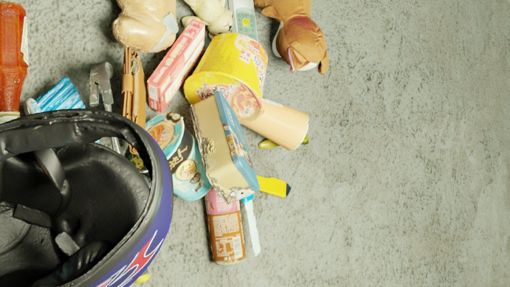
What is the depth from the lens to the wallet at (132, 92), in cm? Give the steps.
Edge pixels: (134, 50), (134, 122)
Actual size across the view ≈ 10.9 cm
Apparent size = 122 − 50 = 72 px
Focal length ≈ 610 px
Distance = focal length × actual size ÷ apparent size = 610 × 10.9 ÷ 72 = 92.3 cm
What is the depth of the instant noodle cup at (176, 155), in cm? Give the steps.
Edge pixels: (162, 113), (199, 199)
Actual size across the view ≈ 14.7 cm
Apparent size = √((199 − 162)² + (199 − 113)²) = 94 px
Distance = focal length × actual size ÷ apparent size = 610 × 14.7 ÷ 94 = 95.4 cm
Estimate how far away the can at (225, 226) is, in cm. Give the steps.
Edge pixels: (212, 188), (222, 264)
Actual size across the view ≈ 13.1 cm
Apparent size = √((222 − 212)² + (264 − 188)²) = 77 px
Distance = focal length × actual size ÷ apparent size = 610 × 13.1 ÷ 77 = 103.8 cm
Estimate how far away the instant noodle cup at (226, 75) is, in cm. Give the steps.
Edge pixels: (261, 44), (235, 113)
Actual size across the view ≈ 12.7 cm
Apparent size = √((261 − 235)² + (113 − 44)²) = 74 px
Distance = focal length × actual size ÷ apparent size = 610 × 12.7 ÷ 74 = 104.7 cm
